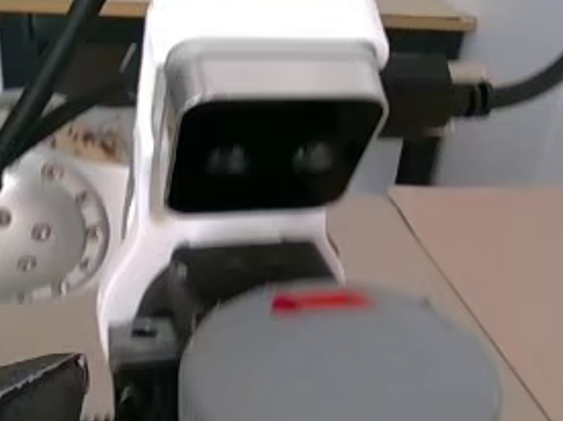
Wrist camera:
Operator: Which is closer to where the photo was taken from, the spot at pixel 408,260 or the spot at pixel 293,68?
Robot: the spot at pixel 293,68
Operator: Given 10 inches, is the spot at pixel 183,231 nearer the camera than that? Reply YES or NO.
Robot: YES
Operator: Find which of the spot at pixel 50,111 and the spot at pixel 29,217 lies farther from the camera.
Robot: the spot at pixel 29,217
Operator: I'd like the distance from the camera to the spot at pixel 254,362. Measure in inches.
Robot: 4.4 inches
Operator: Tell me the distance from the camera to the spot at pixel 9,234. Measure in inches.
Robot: 10.0 inches
